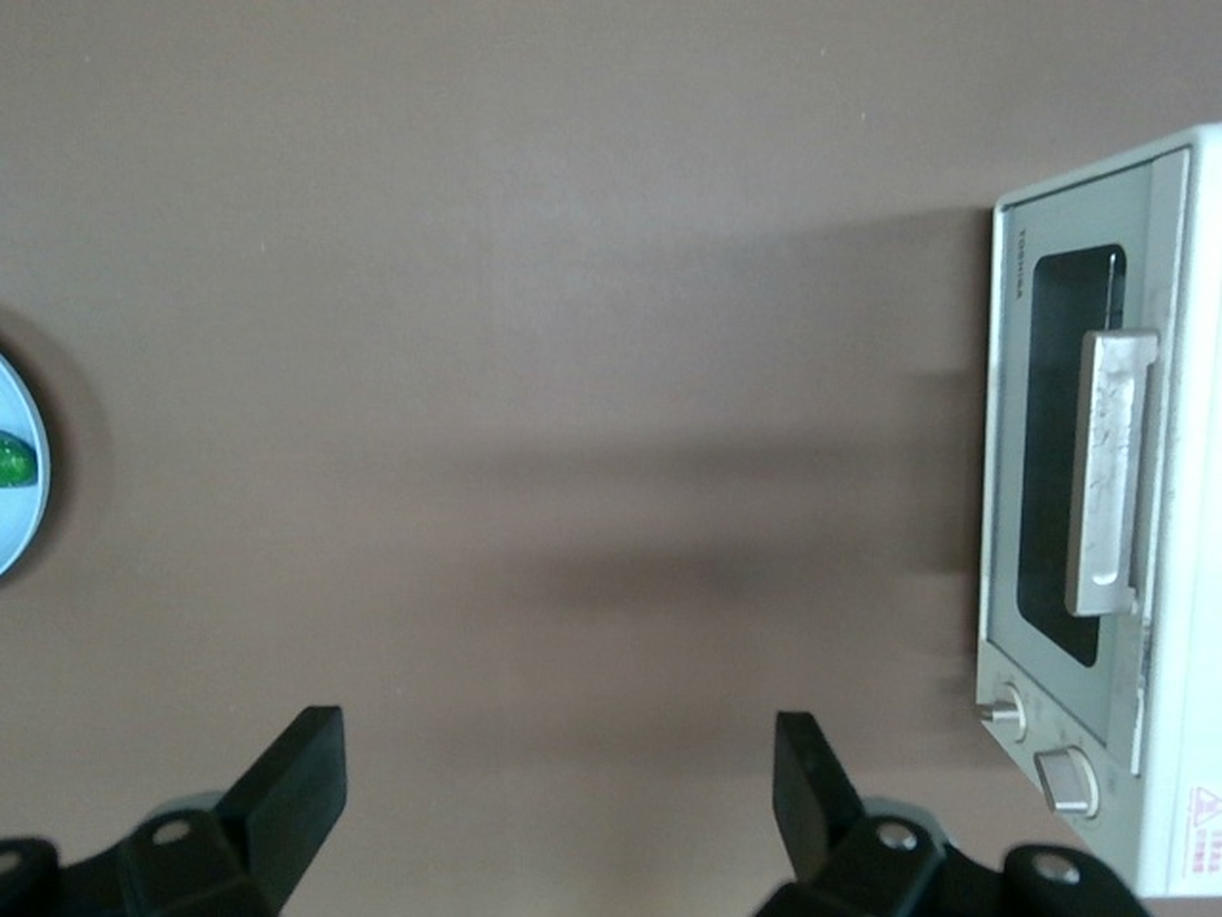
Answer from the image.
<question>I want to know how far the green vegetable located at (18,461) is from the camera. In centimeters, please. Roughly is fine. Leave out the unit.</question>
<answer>51</answer>
